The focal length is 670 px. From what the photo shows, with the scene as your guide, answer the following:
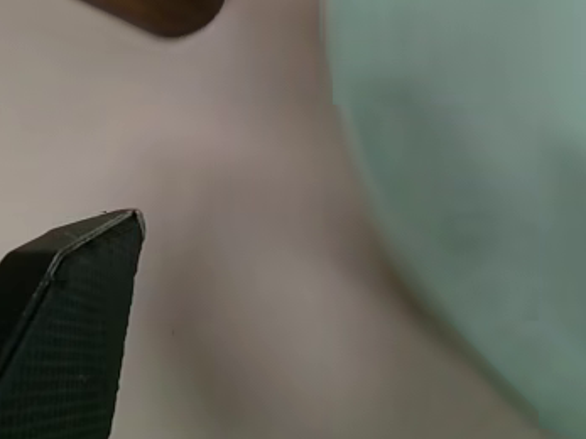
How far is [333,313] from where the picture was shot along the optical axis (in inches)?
4.87

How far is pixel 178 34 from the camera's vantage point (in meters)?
0.14

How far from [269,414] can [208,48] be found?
2.96 inches

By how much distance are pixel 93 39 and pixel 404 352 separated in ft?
0.30

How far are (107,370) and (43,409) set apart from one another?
0.054 ft

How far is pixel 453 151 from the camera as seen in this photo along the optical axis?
4.96 inches

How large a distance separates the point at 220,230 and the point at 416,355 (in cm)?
4.3

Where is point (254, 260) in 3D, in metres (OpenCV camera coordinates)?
(-0.007, 0.008, 0.126)

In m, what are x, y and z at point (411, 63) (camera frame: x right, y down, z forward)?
(0.024, -0.031, 0.132)

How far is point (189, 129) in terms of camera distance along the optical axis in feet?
0.44

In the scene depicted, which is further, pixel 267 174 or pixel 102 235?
pixel 267 174

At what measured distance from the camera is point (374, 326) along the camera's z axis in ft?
0.40

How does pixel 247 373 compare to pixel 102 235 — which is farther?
pixel 247 373

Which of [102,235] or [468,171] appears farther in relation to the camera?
[468,171]

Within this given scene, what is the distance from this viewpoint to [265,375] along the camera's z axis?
120 millimetres

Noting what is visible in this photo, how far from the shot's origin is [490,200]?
0.12m

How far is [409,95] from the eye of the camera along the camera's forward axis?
0.13 metres

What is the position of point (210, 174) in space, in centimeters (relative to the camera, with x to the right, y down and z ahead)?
(-1.6, -0.9, 13.1)

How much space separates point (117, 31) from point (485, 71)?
7.8 cm

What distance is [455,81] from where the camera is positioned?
0.425 feet

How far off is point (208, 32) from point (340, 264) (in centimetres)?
5.8
